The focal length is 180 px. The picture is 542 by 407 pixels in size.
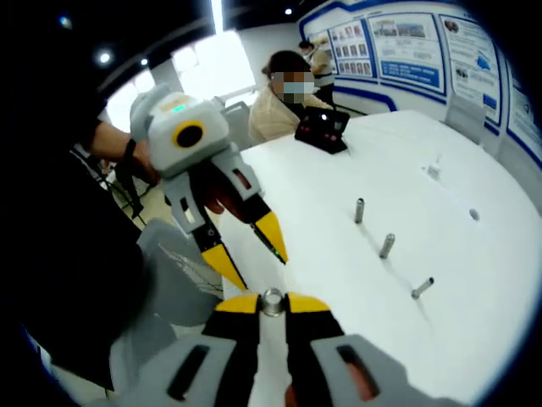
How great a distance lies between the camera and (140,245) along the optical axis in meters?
0.234

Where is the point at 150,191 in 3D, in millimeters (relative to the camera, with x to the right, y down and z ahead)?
(-2422, -370, 2868)

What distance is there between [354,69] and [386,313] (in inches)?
134.63

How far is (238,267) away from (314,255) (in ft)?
0.475

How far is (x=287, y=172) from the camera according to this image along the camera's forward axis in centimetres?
51.0

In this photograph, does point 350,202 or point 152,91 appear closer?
point 152,91

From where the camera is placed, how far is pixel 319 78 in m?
1.870

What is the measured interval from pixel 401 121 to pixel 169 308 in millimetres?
1057

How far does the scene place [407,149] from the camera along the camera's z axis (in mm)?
450

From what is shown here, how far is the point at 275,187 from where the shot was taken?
47.1 cm

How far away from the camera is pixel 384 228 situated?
29.4 cm

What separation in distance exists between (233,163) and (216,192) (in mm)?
36

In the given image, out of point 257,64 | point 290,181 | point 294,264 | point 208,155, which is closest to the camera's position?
point 208,155

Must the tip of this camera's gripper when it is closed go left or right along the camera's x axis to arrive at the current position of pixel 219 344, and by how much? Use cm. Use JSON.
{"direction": "left", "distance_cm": 2.4}

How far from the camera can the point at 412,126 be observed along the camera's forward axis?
0.566m

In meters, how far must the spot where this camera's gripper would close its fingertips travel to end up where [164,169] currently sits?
0.139

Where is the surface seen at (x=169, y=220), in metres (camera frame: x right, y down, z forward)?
(-1.298, 0.124, 1.948)

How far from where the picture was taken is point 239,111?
3.642 feet

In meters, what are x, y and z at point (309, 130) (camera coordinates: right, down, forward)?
(0.131, -0.293, 0.597)

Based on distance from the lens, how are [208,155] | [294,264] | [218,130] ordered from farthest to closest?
1. [294,264]
2. [208,155]
3. [218,130]

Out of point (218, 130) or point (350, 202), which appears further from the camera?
point (350, 202)

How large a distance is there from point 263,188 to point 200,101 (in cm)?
37.7

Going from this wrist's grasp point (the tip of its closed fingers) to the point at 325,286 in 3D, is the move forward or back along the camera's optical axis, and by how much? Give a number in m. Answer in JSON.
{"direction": "forward", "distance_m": 0.131}

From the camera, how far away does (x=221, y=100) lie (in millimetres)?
2801

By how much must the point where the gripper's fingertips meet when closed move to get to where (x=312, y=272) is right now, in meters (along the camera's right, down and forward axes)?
(0.060, 0.043, 0.154)

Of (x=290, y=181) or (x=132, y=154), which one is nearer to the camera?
(x=132, y=154)

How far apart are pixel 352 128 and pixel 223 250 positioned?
28.63 inches
